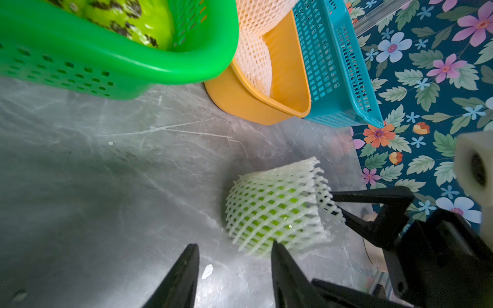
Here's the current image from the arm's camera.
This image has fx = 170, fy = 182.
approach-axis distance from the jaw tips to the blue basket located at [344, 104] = 23.6 cm
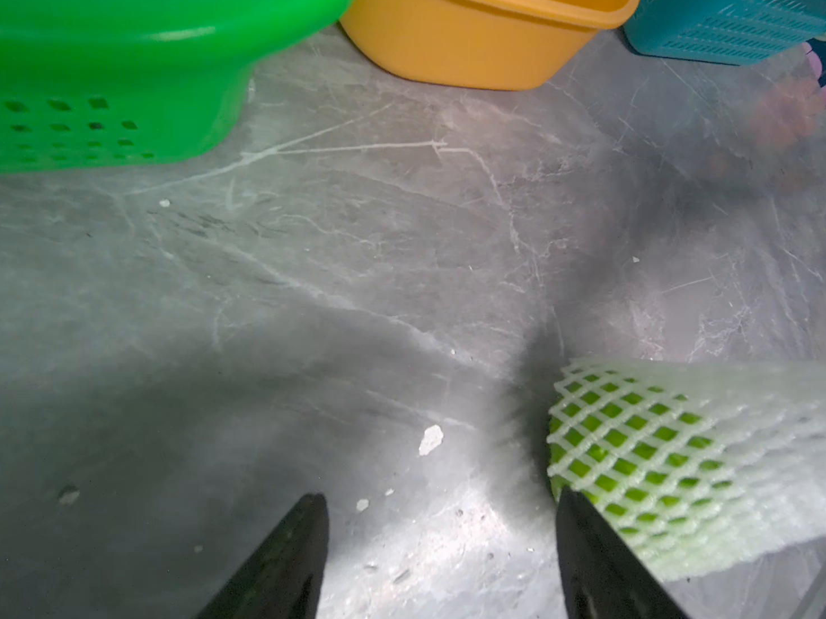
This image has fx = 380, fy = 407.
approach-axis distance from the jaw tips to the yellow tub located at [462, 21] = 13.2 cm
